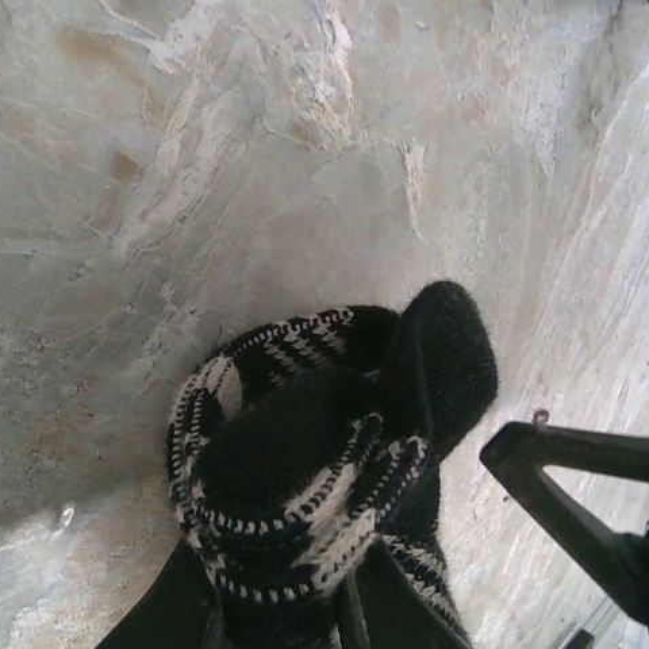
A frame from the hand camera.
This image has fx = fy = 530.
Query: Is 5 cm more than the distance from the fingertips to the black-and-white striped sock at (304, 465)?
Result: Yes.
